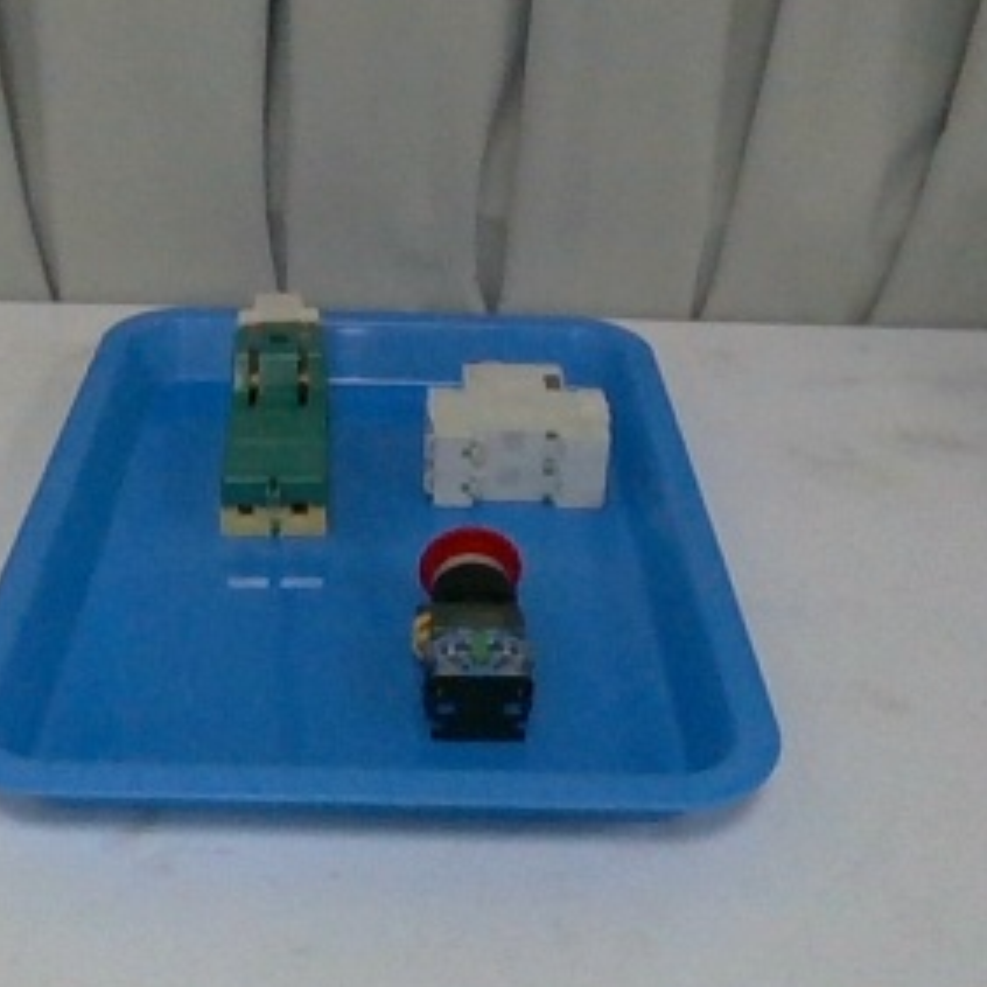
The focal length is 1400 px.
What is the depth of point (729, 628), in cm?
48.6
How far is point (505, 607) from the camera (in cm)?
49.0
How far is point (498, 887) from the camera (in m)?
0.424
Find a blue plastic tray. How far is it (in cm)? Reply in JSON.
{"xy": [162, 663], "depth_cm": 51.2}
